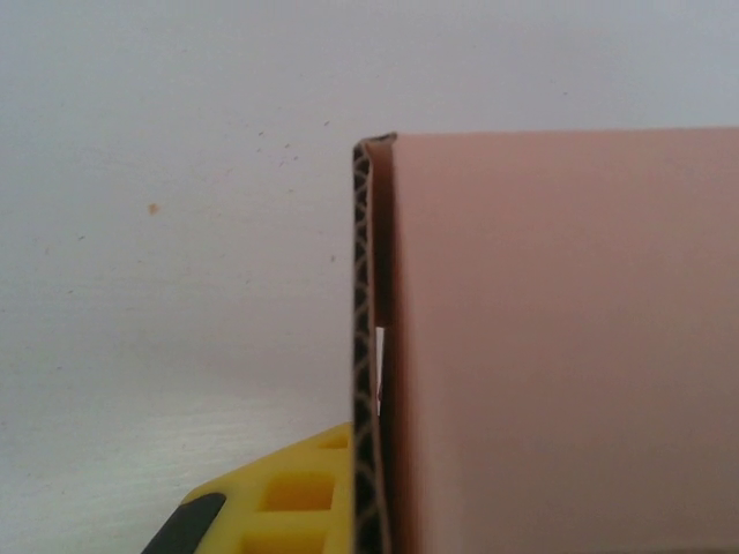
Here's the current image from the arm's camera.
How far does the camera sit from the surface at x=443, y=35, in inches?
8.0 inches

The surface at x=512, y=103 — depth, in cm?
21.9 centimeters

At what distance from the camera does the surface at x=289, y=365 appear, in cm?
15.0 centimeters

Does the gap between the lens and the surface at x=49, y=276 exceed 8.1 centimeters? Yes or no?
yes

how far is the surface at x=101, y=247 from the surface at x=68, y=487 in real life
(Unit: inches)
2.6 inches

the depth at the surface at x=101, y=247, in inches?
5.1 inches

